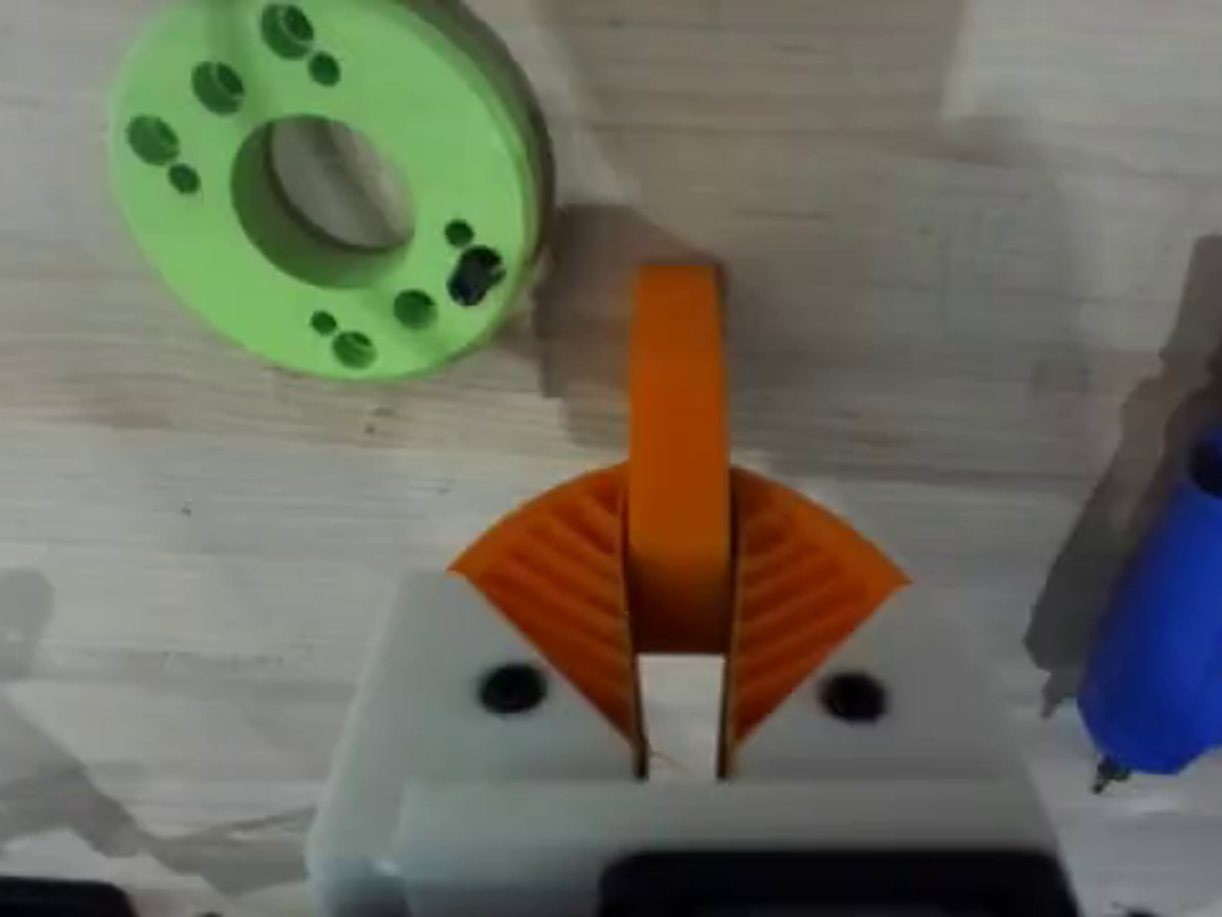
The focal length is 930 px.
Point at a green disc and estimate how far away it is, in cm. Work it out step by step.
Location: (339, 309)
Edge pixels: (115, 189), (543, 189)
Apparent size = 543 − 115 = 428 px
Physical size ≈ 8.9 cm
Depth = focal length × physical size ÷ apparent size = 930 × 8.9 ÷ 428 = 19.3 cm
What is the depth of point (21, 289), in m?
0.23
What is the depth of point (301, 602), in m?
0.29
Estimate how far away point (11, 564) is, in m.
0.28
